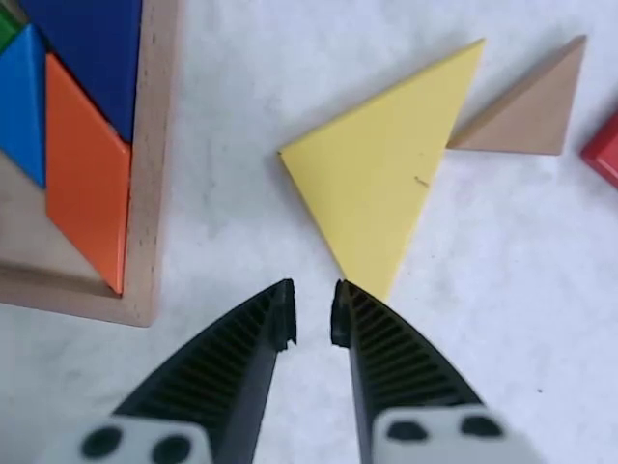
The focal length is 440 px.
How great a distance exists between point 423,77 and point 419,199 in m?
0.036

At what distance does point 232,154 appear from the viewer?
139 mm

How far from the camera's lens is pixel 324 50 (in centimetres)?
13.0

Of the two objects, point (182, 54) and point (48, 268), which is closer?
point (182, 54)

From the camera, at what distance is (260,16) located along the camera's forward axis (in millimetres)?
128

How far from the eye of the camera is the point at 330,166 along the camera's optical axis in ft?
0.438

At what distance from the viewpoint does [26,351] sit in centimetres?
16.2

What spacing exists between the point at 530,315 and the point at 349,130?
0.090 meters

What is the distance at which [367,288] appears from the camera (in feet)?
0.473

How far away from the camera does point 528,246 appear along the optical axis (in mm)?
145

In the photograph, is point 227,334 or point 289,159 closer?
point 227,334

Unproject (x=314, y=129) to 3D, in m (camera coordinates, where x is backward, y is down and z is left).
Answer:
(-0.136, -0.030, -0.003)

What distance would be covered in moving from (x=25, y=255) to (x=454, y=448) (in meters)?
0.148

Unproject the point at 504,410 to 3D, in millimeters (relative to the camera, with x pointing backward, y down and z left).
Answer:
(-162, 68, -74)

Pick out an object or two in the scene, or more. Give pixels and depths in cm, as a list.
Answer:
- small tan triangle (530, 110): 12.6 cm
- yellow triangle (381, 188): 13.5 cm
- orange parallelogram (82, 185): 14.0 cm

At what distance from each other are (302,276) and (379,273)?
2.6 centimetres

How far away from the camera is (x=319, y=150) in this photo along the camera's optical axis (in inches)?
5.19
